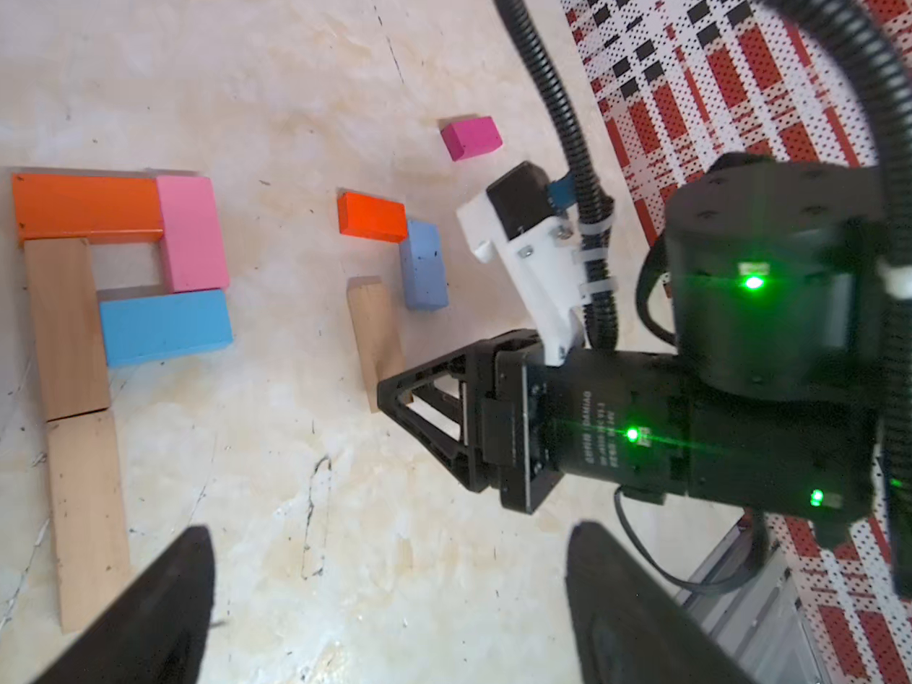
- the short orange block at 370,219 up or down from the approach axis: Down.
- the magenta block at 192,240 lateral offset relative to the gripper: 10.4 centimetres left.
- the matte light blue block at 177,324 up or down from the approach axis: Down.
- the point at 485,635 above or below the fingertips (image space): Below.
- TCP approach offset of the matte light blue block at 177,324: 14.2 centimetres.
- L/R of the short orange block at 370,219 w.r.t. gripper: Left.
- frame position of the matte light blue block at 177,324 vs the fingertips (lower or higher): Higher.
